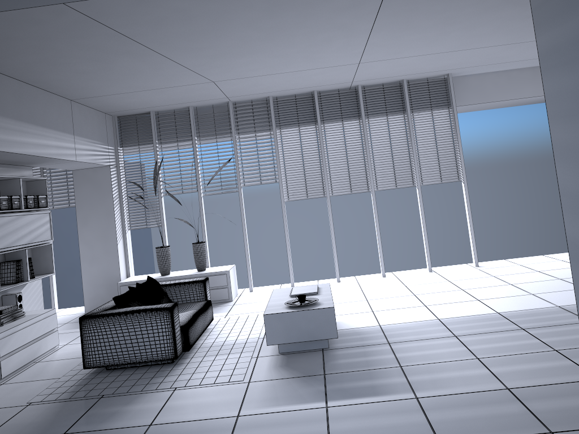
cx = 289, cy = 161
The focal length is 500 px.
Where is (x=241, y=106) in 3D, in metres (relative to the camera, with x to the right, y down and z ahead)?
(-0.78, -0.90, 8.17)

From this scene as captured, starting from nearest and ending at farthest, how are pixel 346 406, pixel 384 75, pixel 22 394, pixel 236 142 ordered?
pixel 346 406 → pixel 22 394 → pixel 384 75 → pixel 236 142

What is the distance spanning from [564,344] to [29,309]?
591 centimetres

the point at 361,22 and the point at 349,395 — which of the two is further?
the point at 361,22

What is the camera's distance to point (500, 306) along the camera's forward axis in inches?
209

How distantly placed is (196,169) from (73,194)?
2121 millimetres

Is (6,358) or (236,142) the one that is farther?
(236,142)

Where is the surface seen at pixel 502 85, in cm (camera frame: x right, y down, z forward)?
(350, -125, 817)

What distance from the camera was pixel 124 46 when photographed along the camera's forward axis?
482 centimetres

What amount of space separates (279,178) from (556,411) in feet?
17.8

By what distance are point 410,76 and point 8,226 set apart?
5.88 m

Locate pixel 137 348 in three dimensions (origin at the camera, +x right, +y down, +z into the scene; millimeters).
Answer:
(-1392, 1719, 4571)

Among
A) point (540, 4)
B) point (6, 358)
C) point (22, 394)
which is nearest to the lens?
point (540, 4)

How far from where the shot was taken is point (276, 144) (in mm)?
7954

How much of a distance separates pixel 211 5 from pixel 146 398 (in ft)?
10.4

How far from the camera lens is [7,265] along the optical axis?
571 cm

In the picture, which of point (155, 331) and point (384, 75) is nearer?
point (155, 331)

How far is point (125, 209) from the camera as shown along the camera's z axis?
8.09 m

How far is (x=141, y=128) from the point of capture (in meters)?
8.18

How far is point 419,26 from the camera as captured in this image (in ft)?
17.3

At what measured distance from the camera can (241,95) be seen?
7741mm

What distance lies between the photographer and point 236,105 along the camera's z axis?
814cm

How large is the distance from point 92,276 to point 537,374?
6.37 meters
